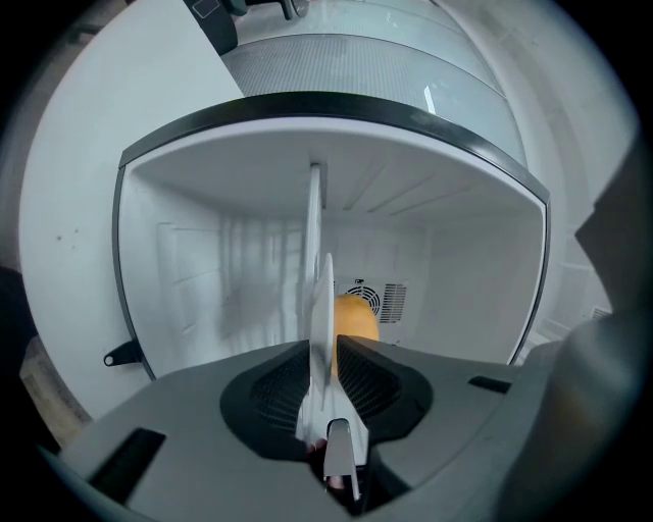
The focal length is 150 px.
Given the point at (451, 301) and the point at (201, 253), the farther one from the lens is the point at (451, 301).
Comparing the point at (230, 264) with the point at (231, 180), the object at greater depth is the point at (230, 264).
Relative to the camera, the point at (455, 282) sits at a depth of 20 cm.
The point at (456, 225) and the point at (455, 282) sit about 9 cm from each other.
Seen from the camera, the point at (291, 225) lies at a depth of 26 cm.
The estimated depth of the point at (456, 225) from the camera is 19 cm.
